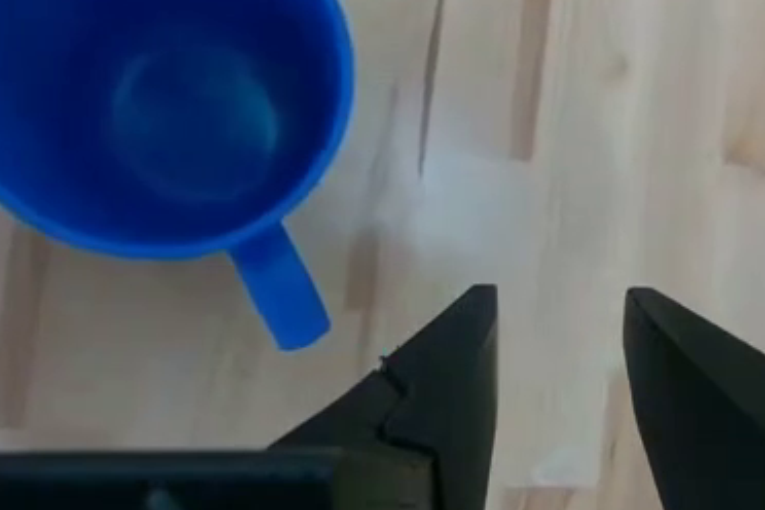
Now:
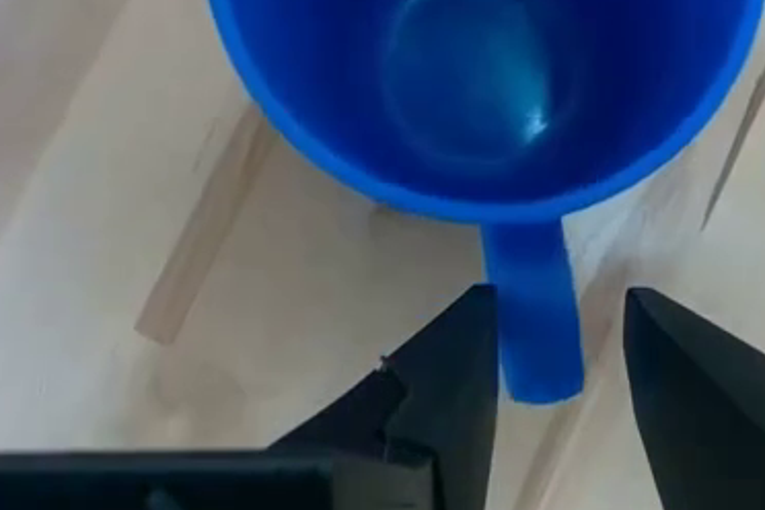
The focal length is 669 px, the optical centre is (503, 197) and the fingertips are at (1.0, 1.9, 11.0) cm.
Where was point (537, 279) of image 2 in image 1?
[279, 271]
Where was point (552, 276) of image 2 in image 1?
[288, 263]
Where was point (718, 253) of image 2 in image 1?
[441, 203]
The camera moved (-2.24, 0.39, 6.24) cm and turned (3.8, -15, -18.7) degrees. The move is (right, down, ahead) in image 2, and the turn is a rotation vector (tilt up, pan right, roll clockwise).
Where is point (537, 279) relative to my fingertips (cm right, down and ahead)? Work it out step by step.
Same point in image 1: (279, 271)
Lens distortion: small
Corrected for the turn = (279, 271) rotated by (-3.8, 15, 18.7) degrees = (440, 266)
Disparity in x = 440 - 537 = -97 px
Pixels from centre = 440 - 503 = -63 px
Depth = (focal length * move right - pixels from centre * move ahead) / disparity = (669 * (-2.24) - (-63) * 6.24) / (-97) = (-1498.56 - (-393.12)) / (-97) = -1105.44 / (-97) = 11.4 cm
Right of the camera = (x - centre x) * depth / focal length = (537 - 503) * 11.4 / 669 = 0.6 cm
Down from the camera = (y - centre y) * depth / focal length = (279 - 197) * 11.4 / 669 = 1.4 cm
From the fingertips = (right, down, depth) - fingertips = (0.6, 1.4, 11.4) - (1.0, 1.9, 11.0) = (-0.4, -0.5, 0.4) cm
If I closed now, would that point be between the fingertips? maybe
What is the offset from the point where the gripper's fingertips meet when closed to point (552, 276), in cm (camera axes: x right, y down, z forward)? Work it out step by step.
Same point in image 1: (288, 263)
Lens distortion: small
Corrected for the turn = (288, 263) rotated by (-3.8, 15, 18.7) degrees = (450, 261)
Disparity in x = 450 - 552 = -102 px
Pixels from centre = 450 - 503 = -53 px
Depth = (focal length * move right - pixels from centre * move ahead) / disparity = (669 * (-2.24) - (-53) * 6.24) / (-102) = (-1498.56 - (-330.72)) / (-102) = -1167.84 / (-102) = 11.4 cm
Right of the camera = (x - centre x) * depth / focal length = (552 - 503) * 11.4 / 669 = 0.8 cm
Down from the camera = (y - centre y) * depth / focal length = (276 - 197) * 11.4 / 669 = 1.3 cm
From the fingertips = (right, down, depth) - fingertips = (0.8, 1.3, 11.4) - (1.0, 1.9, 11.0) = (-0.2, -0.6, 0.4) cm
If I closed now, would that point be between the fingertips? maybe
